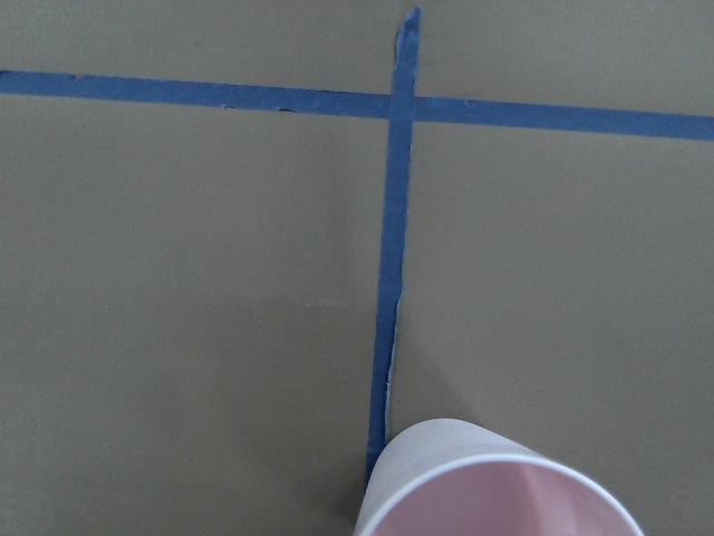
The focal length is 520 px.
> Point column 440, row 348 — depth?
about 20.6 cm
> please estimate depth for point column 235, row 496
about 20.3 cm
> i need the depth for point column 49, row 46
about 21.3 cm
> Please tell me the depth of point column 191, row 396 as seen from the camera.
about 20.5 cm
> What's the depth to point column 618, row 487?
about 20.3 cm
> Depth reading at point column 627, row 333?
about 20.6 cm
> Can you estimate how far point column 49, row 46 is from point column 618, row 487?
about 29.0 cm
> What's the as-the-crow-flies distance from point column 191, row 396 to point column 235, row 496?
about 4.2 cm
